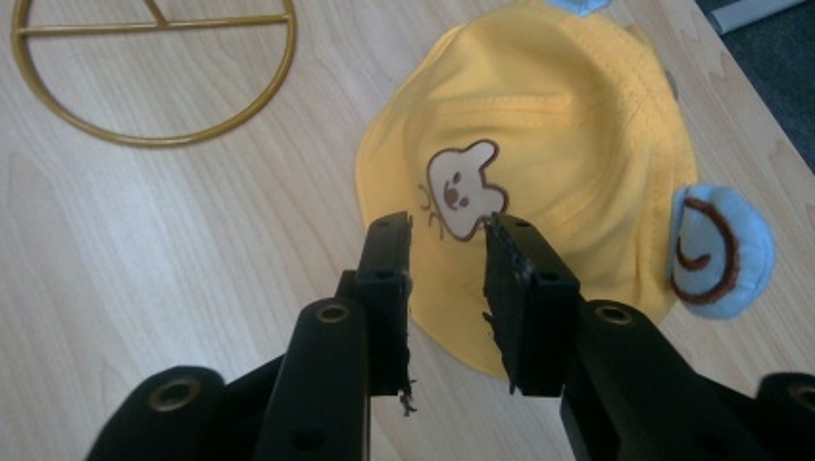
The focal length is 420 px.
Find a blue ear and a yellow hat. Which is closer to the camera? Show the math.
Blue ear: at (723, 246), depth ~ 12.8 cm
Yellow hat: at (527, 129), depth ~ 16.8 cm
Depths: 12.8 < 16.8
Answer: blue ear
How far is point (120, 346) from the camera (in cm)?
21.8
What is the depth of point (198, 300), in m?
0.23
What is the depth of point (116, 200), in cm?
23.3
